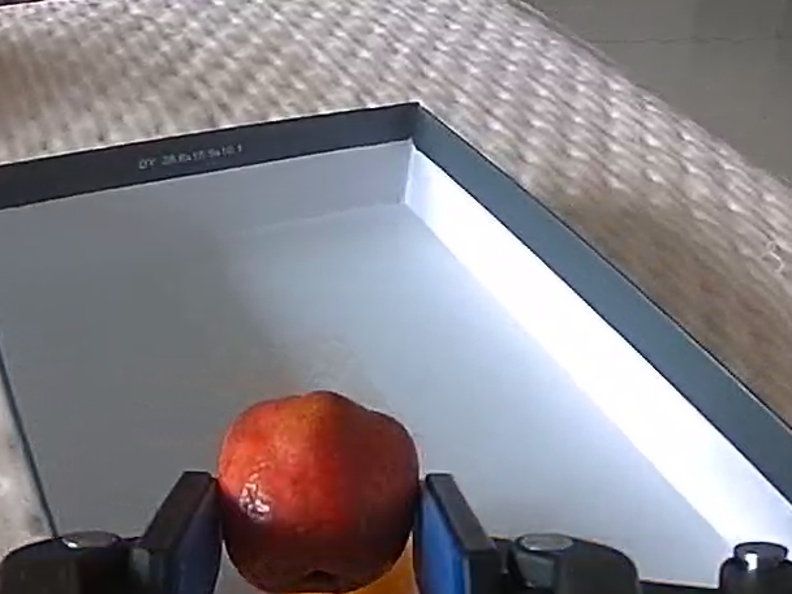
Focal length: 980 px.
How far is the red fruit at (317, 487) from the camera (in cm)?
14.7
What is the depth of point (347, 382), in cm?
28.9
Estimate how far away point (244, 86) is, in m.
0.461
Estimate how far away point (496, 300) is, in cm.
33.0
